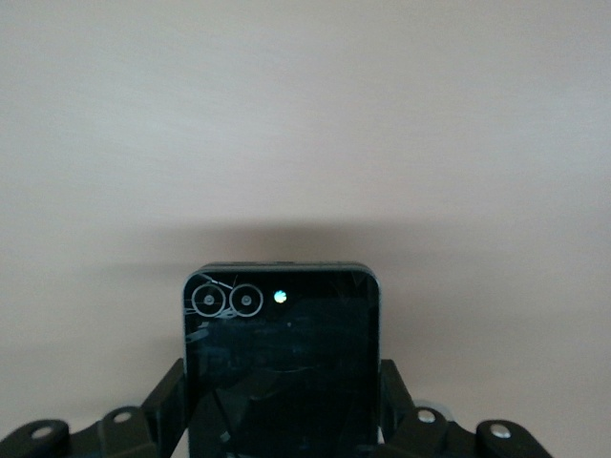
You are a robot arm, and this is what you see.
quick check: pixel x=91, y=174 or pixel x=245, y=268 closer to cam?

pixel x=245, y=268

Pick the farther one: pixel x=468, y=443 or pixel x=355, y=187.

pixel x=355, y=187

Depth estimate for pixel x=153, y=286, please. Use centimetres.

21.2

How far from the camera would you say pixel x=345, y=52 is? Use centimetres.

20.9

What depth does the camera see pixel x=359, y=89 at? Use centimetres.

21.3

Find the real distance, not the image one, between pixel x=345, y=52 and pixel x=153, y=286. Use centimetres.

17.3

